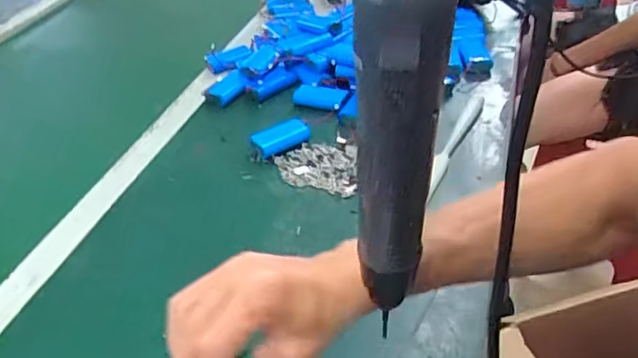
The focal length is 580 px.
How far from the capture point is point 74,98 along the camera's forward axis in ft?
3.928

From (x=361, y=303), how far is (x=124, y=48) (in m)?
1.081

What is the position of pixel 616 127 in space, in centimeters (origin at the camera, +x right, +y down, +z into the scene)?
(59.9, -10.4, 115.9)

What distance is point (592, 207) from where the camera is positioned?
0.379m

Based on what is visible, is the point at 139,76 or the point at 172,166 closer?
the point at 172,166

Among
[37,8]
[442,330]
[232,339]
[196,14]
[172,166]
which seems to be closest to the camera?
[232,339]

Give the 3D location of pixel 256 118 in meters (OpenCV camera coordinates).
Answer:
(-0.079, -0.077, 0.726)

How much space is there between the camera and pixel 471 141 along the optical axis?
0.669 meters

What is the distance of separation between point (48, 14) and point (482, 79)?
0.786 m

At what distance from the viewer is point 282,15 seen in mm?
899

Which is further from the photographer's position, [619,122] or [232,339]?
[619,122]

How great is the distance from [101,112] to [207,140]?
2.256ft

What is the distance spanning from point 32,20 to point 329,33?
0.558 metres

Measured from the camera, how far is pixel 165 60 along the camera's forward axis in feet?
4.389

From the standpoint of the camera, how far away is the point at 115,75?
125.8 cm

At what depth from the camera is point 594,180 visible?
0.377 metres

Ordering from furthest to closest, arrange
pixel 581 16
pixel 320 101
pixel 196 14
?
pixel 196 14 → pixel 581 16 → pixel 320 101

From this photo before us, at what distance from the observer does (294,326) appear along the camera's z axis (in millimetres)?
316

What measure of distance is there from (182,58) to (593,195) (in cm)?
116.9

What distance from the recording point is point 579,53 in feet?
3.857

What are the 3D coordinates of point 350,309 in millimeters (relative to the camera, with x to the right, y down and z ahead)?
(18, 76, 334)

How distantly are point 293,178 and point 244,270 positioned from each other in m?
0.314

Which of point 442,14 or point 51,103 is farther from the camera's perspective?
point 51,103
